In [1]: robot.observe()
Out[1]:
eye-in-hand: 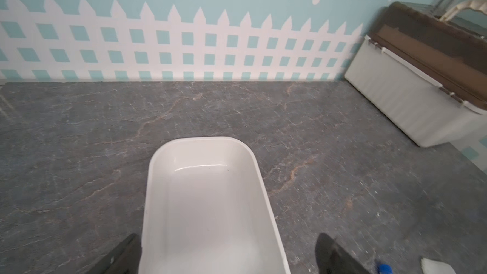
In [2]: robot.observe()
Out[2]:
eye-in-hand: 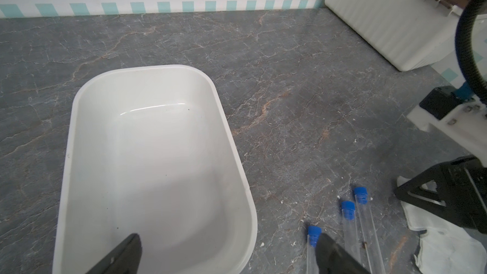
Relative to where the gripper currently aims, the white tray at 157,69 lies 9 centimeters left and 6 centimeters up.
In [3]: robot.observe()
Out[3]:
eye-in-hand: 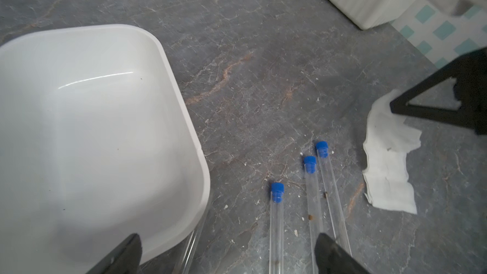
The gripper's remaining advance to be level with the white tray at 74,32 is 17 centimeters.
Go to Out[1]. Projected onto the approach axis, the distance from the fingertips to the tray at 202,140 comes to 21 centimeters.
